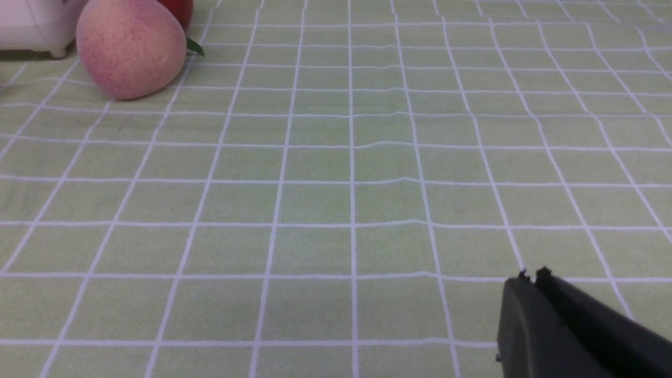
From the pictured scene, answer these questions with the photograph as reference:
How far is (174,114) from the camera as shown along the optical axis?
373mm

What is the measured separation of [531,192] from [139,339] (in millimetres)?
247

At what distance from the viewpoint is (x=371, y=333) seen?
240mm

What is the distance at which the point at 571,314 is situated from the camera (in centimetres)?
9.2

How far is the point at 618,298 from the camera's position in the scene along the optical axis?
255mm

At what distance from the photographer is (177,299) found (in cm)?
25.3

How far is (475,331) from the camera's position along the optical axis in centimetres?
24.1

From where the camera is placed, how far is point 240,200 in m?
0.306

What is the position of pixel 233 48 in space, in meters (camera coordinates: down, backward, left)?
(-0.141, -0.450, 0.106)

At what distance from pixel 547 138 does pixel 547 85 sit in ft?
0.247

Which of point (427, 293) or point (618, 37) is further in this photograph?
point (618, 37)

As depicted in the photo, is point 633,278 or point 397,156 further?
point 397,156

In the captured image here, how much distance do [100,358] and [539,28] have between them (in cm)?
47.2

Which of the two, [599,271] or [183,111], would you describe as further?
[183,111]

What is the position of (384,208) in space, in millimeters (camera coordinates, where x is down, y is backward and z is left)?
(7, -302, -24)

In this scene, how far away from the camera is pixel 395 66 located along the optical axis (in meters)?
0.428

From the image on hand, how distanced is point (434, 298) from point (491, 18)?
1.172ft
